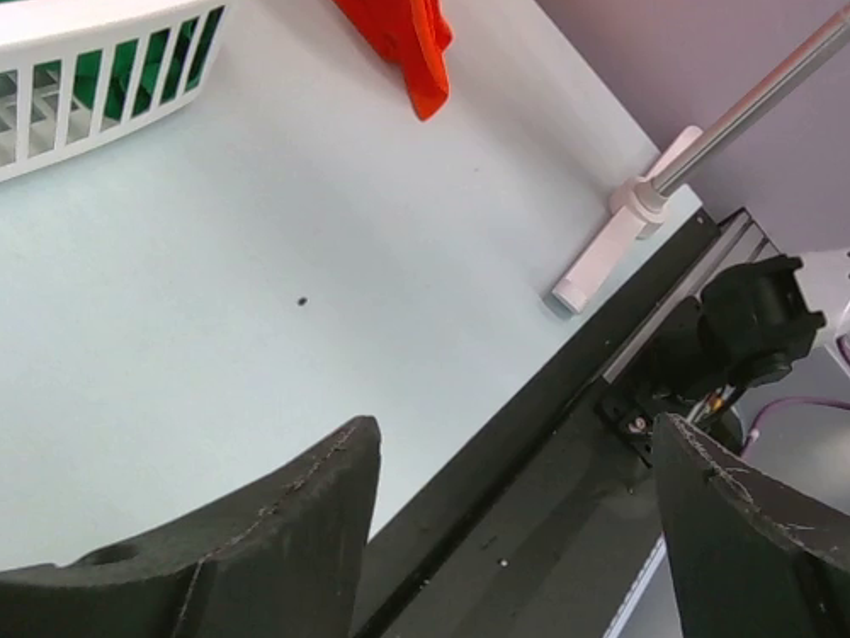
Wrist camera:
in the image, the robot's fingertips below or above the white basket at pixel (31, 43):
Below
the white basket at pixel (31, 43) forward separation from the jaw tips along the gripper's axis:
18 centimeters
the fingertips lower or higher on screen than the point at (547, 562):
Higher
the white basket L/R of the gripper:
Left
